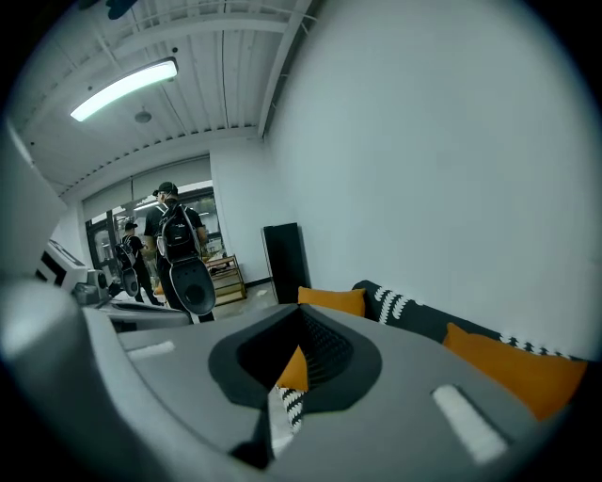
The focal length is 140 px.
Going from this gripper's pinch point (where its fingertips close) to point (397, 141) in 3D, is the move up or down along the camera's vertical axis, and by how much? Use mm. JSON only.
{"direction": "up", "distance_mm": 444}

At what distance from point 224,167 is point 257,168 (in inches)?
23.19

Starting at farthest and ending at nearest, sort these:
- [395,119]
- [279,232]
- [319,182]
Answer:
1. [279,232]
2. [319,182]
3. [395,119]

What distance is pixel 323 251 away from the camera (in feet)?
4.280

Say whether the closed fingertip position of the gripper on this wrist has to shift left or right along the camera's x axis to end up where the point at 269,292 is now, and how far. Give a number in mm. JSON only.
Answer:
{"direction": "left", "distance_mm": 483}

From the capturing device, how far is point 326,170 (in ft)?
3.167

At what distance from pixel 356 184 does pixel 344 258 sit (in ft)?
1.692

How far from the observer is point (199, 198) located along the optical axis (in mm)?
2349

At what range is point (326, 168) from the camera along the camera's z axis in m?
0.960

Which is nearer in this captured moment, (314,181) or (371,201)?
(371,201)

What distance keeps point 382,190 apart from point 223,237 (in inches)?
93.95

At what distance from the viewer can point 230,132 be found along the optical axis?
2.071 m

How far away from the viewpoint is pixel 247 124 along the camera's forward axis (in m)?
2.105

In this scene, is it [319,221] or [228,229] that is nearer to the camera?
[319,221]

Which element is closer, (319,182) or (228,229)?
(319,182)

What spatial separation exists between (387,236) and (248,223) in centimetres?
216.6

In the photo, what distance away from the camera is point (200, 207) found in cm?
238.3

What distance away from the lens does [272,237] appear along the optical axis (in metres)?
1.604

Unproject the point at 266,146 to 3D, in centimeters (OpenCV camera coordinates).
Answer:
(-62.0, -170.3, 233.4)

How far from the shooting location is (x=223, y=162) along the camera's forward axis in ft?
7.081

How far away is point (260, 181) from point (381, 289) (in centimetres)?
238.9

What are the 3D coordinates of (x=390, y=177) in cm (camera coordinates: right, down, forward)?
(39.5, -26.5, 53.1)

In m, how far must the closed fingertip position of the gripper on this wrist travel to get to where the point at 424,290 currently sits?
0.663

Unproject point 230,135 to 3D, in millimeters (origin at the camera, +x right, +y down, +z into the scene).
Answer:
(-1245, -1857, 2080)

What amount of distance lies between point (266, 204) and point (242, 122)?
1.580m

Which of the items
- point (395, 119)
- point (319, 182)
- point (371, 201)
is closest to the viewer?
point (395, 119)

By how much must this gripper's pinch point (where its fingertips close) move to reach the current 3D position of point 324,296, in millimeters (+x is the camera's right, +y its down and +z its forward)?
(139, 255, 611)
